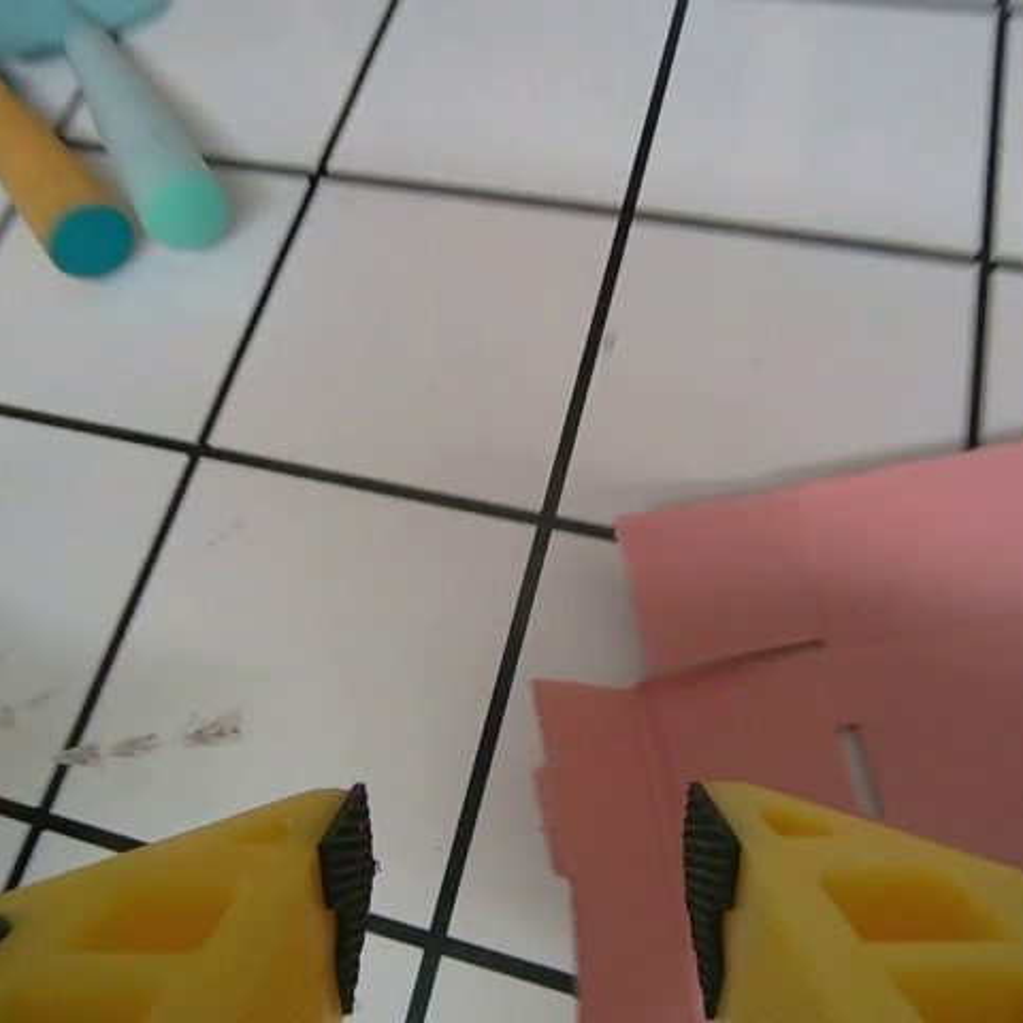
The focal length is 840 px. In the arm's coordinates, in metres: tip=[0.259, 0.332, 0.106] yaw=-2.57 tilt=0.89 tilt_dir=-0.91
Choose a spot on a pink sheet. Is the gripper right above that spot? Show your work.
Pink sheet: pixel (994, 597)
Where the gripper would land: (579, 863)
Gap right in the picture ≈ 0.099 m
Gap up in the picture ≈ 0.056 m
Picture right, in the arm's axes = (cos(yaw), sin(yaw)) = (cos(-2.57), sin(-2.57)) = (-0.841, -0.541)
Picture up, in the arm's axes = (-sin(yaw), cos(yaw)) = (0.541, -0.841)
Move = gap right * picture right + gap up * picture up = 0.099 * (-0.841, -0.541) + 0.056 * (0.541, -0.841) = (-0.053, -0.101) m
New position = tip + move = (0.259, 0.332) + (-0.053, -0.101) = (0.206, 0.231) m
Length of the move = sqrt((-0.053)^2 + (-0.101)^2) = 0.114 m
Lined up (within 0.02 m)? 0.114 >= 0.02, so no
